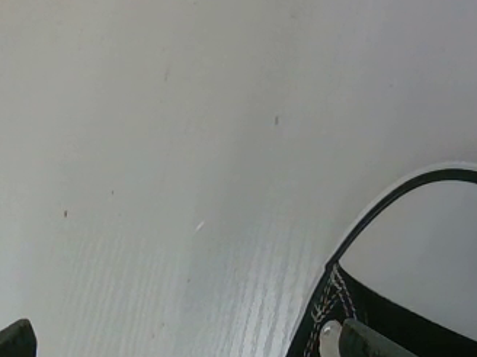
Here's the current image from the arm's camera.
Q: tool tip to the black sneaker located at (454, 264), distance please
A: 8.5 centimetres
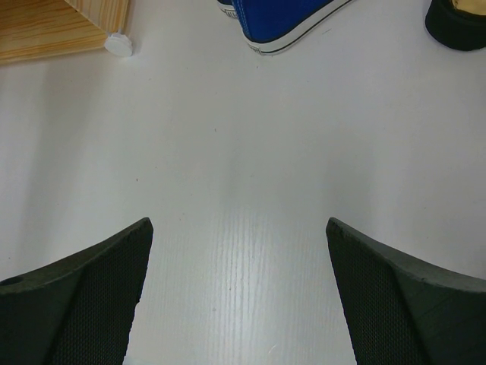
Q: tool tip to the blue sneaker located at (274, 24), distance please
A: 24.5 centimetres
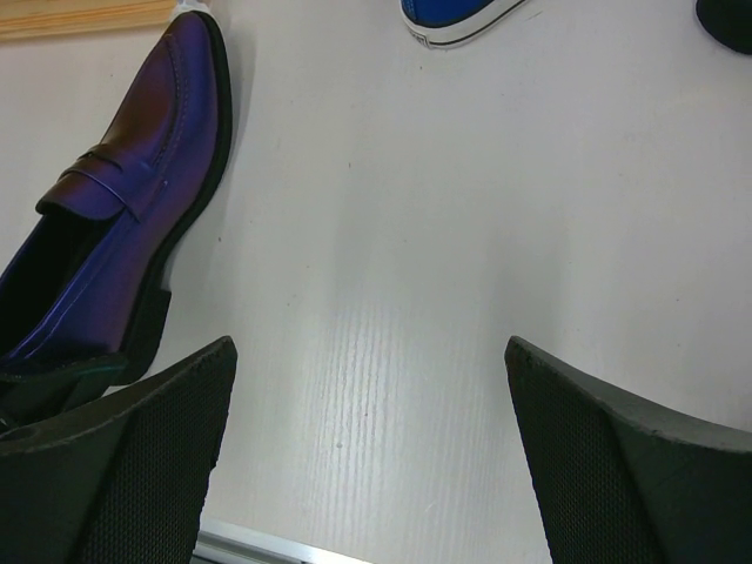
Q: tool tip to the blue sneaker, distance please
A: 25.6 centimetres
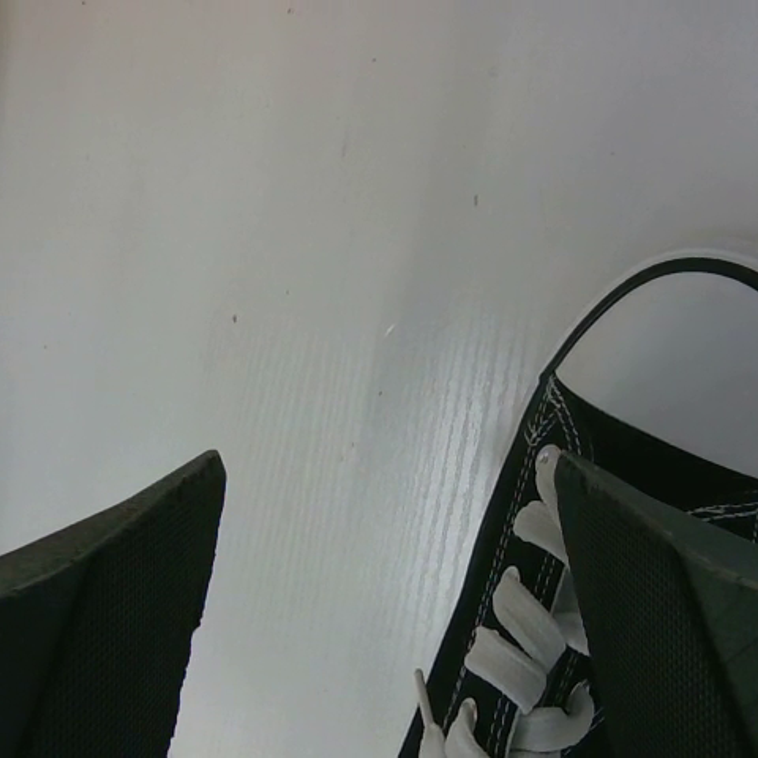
Q: tool tip to the black sneaker located at (698, 382), distance please
A: 8.0 centimetres
